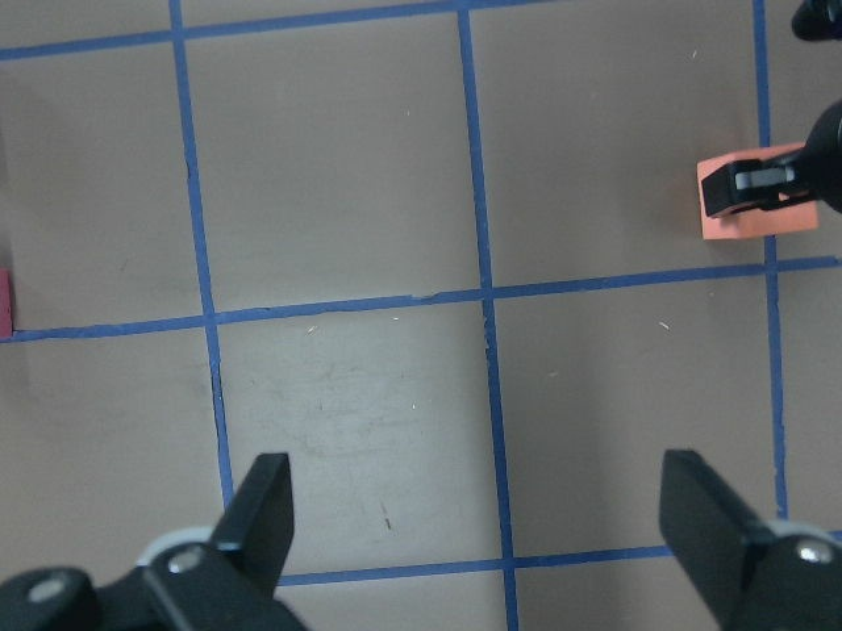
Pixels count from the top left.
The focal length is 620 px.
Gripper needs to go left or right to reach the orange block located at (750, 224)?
Right

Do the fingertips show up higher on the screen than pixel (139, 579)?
Yes

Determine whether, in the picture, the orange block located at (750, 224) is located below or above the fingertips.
Above

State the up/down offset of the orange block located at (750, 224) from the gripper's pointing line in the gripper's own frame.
4.2 cm up

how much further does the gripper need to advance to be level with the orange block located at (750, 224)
31.9 cm

